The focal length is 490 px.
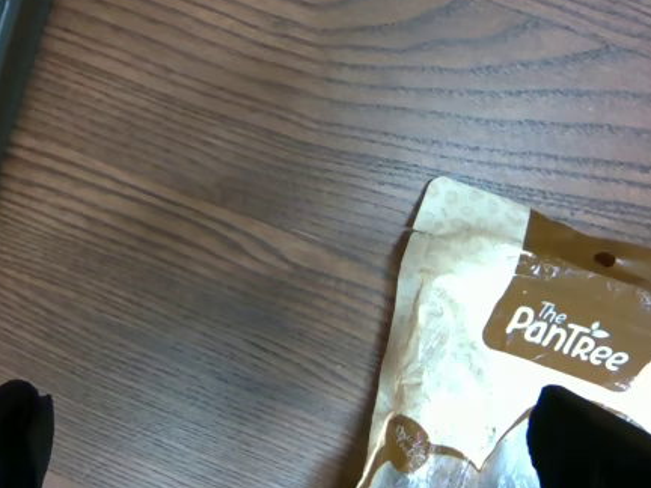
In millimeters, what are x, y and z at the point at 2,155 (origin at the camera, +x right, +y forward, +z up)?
(-154, 217, 42)

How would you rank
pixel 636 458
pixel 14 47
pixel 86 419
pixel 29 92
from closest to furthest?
pixel 636 458 < pixel 14 47 < pixel 29 92 < pixel 86 419

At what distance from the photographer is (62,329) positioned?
0.231 m

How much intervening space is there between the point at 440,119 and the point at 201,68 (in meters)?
0.109

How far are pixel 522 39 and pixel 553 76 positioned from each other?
21mm

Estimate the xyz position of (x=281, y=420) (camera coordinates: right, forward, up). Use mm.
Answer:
(-22, 237, -86)

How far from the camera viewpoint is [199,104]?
217 mm

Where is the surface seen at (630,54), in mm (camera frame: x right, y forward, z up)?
(127, 216, 80)

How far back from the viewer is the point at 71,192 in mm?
221

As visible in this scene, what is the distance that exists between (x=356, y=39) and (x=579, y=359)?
0.166m

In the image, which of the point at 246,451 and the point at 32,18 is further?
the point at 246,451

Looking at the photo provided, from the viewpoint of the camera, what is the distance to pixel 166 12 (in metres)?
0.211

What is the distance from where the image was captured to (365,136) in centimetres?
21.9

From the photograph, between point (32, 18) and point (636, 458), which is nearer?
point (636, 458)

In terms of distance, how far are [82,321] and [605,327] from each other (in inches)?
9.24

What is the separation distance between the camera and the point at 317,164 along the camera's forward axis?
221 mm

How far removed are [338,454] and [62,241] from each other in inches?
6.62

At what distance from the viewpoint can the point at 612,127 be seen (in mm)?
220

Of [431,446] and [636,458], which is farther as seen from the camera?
[431,446]

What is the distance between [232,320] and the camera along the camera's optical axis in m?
0.230

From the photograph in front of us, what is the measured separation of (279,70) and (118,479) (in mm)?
218

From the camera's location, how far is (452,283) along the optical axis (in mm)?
206

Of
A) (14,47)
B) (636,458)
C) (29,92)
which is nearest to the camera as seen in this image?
(636,458)
